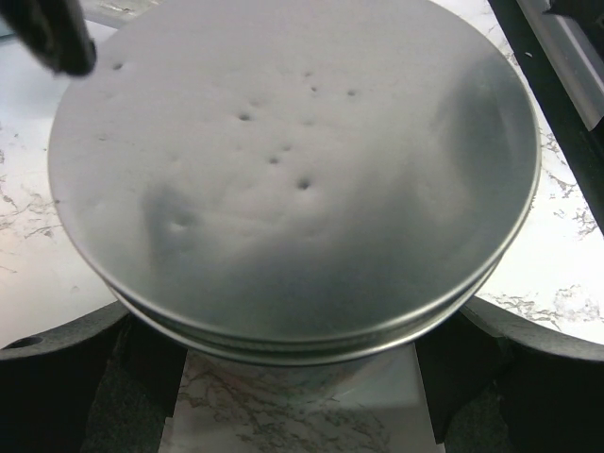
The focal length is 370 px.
Measured at the fingertips, my distance to the round metal lid located at (279,172) is 9.3 centimeters.
